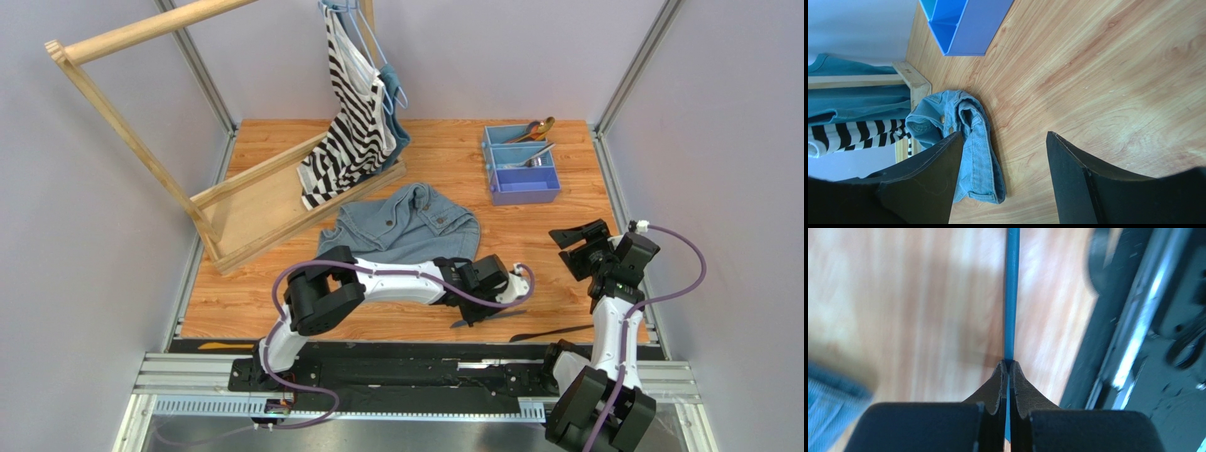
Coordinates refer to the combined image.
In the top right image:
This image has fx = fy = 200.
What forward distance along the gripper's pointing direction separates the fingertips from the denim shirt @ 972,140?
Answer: about 4.3 inches
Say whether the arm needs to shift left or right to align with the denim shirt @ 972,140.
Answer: left
